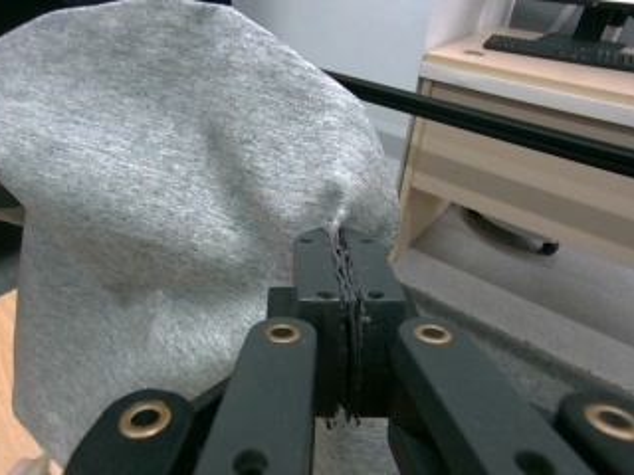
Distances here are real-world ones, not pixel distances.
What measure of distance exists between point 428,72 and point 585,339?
3.094 ft

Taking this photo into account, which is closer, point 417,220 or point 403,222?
point 403,222

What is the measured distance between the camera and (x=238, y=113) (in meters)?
0.14

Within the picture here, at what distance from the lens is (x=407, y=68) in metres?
1.23

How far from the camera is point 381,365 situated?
79mm

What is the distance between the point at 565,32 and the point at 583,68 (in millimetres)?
494

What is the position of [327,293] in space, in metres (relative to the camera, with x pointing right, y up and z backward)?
(0.002, -0.011, -0.082)

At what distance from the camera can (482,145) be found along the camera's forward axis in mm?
1238

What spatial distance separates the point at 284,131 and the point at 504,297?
1.51m

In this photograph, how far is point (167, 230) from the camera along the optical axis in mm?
137

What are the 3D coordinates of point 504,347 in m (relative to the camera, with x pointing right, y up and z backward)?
(0.558, -0.329, -1.311)

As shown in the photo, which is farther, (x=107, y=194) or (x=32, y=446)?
(x=32, y=446)

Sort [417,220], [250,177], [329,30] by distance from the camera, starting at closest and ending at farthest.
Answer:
[250,177] → [329,30] → [417,220]

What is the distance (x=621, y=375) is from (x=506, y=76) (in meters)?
0.90

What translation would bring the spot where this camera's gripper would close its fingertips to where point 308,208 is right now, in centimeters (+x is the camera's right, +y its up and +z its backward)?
(-0.6, 1.5, -1.6)

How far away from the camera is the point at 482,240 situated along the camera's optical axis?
1755 mm

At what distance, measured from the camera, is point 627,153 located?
29.49 inches

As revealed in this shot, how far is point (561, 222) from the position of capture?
120.2 centimetres

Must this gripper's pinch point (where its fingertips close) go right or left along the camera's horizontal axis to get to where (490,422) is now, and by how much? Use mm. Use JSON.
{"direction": "right", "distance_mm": 17}

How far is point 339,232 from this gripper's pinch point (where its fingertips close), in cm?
1.4

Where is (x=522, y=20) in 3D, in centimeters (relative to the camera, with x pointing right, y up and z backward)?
(75.2, 79.8, -161.0)

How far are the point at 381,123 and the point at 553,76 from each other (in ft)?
1.56

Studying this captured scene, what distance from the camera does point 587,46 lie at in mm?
1282

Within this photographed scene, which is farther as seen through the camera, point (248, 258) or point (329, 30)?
point (329, 30)

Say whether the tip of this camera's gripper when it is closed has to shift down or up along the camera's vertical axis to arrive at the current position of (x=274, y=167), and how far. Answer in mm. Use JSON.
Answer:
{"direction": "up", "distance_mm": 28}

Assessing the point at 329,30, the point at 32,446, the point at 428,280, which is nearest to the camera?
the point at 32,446

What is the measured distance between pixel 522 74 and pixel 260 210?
1156 mm
